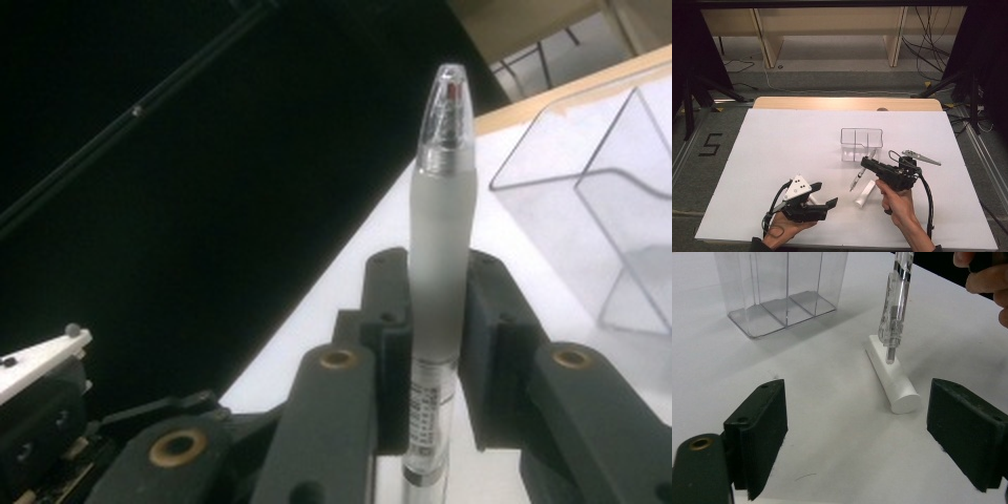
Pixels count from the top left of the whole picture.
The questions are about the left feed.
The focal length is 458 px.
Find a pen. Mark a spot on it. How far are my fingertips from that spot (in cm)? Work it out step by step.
Where the fingertips would meet: pixel (426, 278), depth ≈ 11.2 cm
Pen: pixel (440, 242), depth ≈ 8.2 cm
Forward = object depth - fingertip depth = 8.2 - 11.2 = -3.0 cm
Right of the fingertips ≈ 0.0 cm
Down from the fingertips ≈ -0.8 cm
Straight-line distance = √(forward² + right² + down²) = √((-3.0)² + 0.0² + (-0.8)²) = 3.1 cm
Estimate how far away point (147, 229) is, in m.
1.11
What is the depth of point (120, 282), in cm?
107.8
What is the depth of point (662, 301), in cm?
19.1
